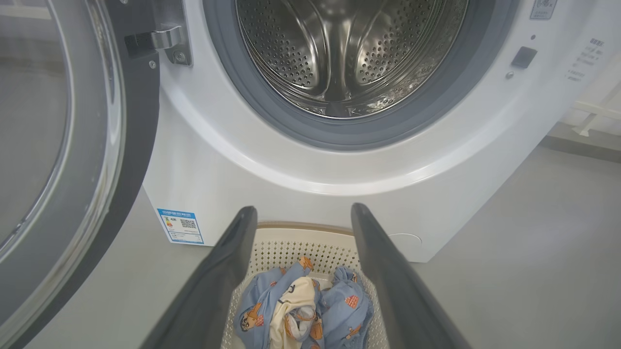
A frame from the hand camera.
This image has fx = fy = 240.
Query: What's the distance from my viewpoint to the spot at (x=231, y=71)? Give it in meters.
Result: About 0.278 m
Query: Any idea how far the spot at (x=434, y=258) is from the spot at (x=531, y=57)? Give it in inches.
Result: About 18.7 in
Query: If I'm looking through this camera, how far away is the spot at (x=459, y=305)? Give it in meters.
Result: About 0.501 m
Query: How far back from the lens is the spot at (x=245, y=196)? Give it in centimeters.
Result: About 39.9 cm
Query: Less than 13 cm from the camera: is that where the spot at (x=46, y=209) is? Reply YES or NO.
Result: NO
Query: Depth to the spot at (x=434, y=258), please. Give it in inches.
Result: About 23.0 in
